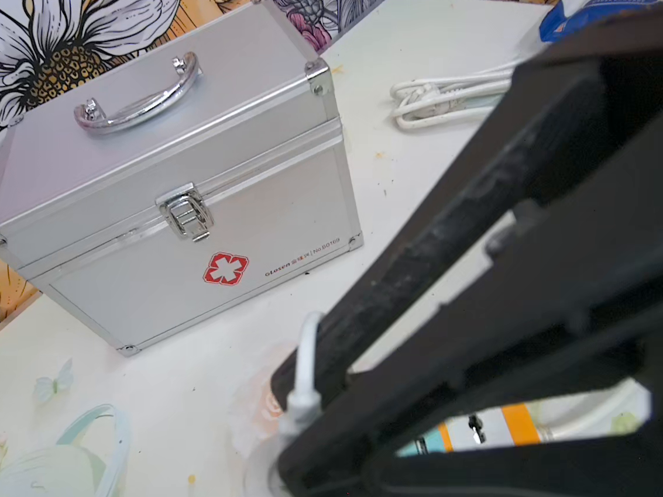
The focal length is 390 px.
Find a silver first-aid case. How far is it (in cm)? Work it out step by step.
Pixel: (170, 193)
Opposite edges: (10, 264), (336, 109)
Apparent size = √((336 - 10)² + (264 - 109)²) = 361 px
Actual size ≈ 24.6 cm
Distance from the camera = focal length × actual size / apparent size = 390 × 24.6 / 361 = 26.6 cm
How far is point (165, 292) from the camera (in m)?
0.337
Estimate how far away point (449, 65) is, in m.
0.500
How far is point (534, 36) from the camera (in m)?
0.481
